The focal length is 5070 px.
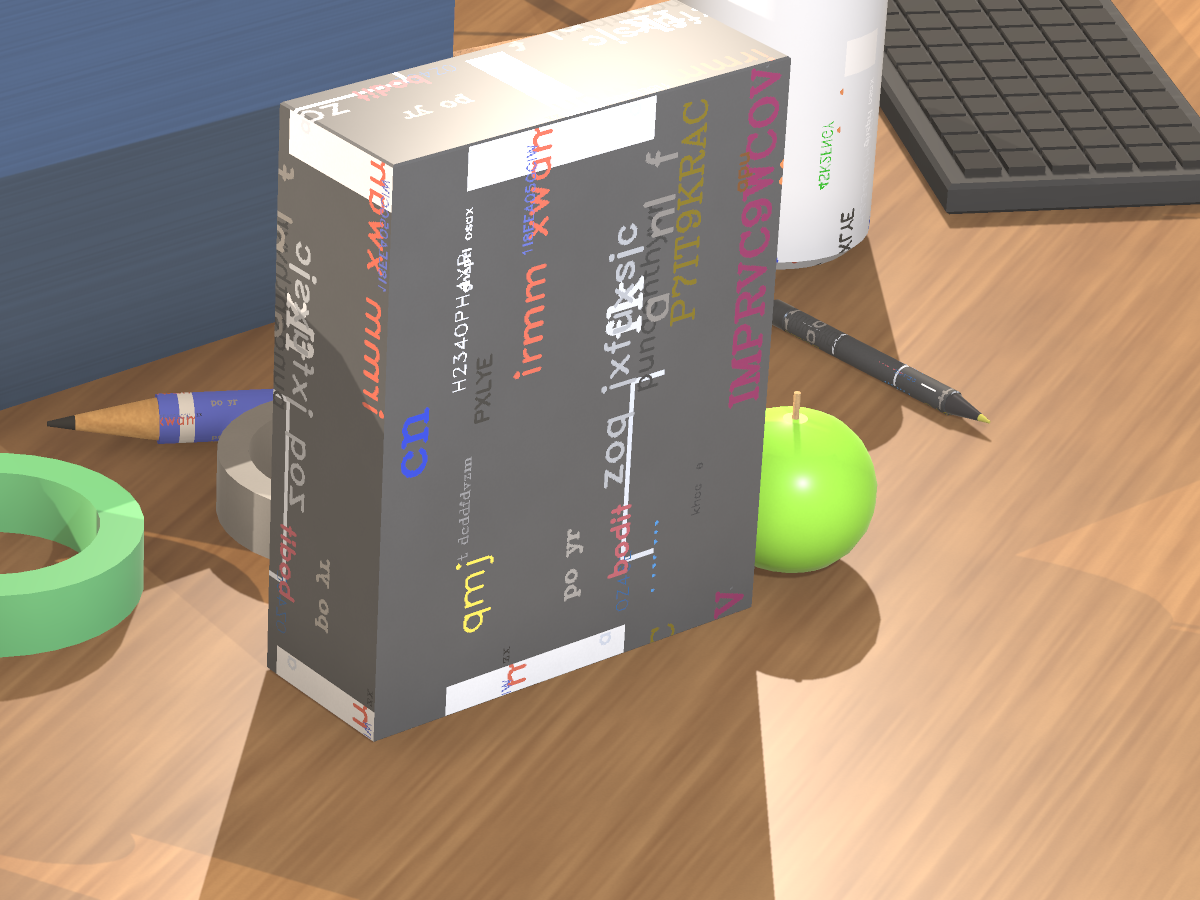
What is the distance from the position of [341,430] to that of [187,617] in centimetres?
13.7

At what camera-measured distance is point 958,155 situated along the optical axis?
2123 millimetres

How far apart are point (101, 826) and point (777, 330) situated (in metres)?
0.458

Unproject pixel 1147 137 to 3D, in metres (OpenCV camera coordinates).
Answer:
(0.232, -0.133, 2.150)

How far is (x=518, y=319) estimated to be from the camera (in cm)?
166.7

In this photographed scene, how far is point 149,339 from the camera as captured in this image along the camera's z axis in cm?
194.4

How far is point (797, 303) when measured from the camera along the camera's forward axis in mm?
2025

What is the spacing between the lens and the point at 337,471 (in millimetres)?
1675

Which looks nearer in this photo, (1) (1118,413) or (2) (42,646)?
(2) (42,646)

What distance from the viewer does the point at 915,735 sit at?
1.724m

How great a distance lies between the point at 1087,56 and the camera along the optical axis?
222.7 cm

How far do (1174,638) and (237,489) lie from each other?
1.108 feet

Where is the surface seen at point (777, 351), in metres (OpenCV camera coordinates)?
(0.070, -0.039, 1.985)

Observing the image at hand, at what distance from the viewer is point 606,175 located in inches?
65.63

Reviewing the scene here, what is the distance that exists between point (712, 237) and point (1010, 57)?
539 mm

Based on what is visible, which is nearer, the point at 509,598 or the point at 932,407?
the point at 509,598

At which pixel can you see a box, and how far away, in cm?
(520, 360), 167.5 cm
